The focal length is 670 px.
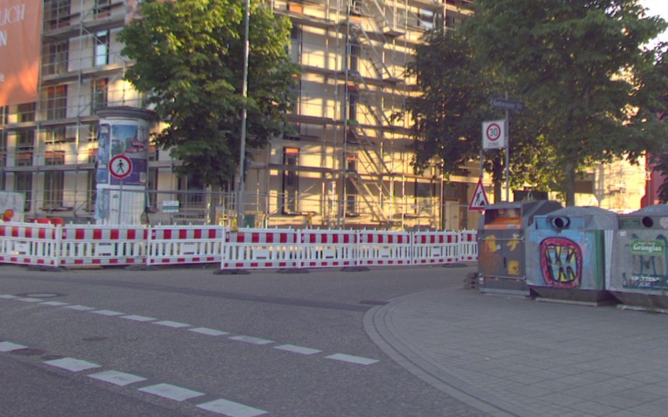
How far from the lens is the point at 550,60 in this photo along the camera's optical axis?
13247mm

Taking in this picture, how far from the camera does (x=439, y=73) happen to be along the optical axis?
89.8ft

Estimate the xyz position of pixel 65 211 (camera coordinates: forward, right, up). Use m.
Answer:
(31.35, -12.26, -0.12)

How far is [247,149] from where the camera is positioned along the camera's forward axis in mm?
20714

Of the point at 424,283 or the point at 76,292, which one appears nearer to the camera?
the point at 76,292

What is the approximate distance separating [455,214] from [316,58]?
11.4m

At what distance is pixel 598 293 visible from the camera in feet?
35.3

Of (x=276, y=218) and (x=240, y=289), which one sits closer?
(x=240, y=289)

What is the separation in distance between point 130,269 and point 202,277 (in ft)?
7.01

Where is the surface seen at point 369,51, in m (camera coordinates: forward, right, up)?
(30.04, 1.64, 6.97)

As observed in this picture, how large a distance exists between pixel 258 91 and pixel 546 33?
1029 centimetres

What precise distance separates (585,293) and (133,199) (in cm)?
1268

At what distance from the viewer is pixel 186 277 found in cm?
1590

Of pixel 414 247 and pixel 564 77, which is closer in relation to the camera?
pixel 564 77

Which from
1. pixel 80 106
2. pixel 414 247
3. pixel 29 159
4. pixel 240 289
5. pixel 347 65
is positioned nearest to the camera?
pixel 240 289

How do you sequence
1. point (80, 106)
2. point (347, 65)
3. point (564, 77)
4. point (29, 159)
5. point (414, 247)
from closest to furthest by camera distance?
1. point (564, 77)
2. point (414, 247)
3. point (347, 65)
4. point (80, 106)
5. point (29, 159)

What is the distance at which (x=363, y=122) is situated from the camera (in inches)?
1173

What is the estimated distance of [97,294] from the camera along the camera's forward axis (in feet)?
39.1

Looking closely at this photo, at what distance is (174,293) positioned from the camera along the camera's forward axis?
12.6m

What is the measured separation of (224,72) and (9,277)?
7694 millimetres

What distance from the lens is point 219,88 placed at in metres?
18.3

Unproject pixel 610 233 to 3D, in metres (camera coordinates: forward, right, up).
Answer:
(10.49, 4.44, -0.39)

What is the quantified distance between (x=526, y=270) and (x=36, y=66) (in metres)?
26.8
